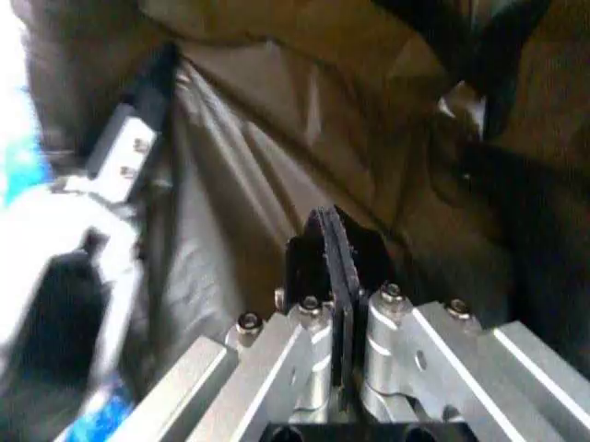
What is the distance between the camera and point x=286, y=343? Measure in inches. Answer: 2.9 in, roughly.
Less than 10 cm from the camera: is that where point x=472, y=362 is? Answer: Yes.
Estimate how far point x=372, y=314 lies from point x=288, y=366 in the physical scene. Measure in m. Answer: That's roughly 0.030 m.
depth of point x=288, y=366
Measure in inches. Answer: Approximately 2.8 in.
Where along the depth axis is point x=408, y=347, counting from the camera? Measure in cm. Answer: I'd estimate 8.1 cm.
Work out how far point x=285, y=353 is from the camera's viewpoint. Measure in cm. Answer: Around 7.1 cm.
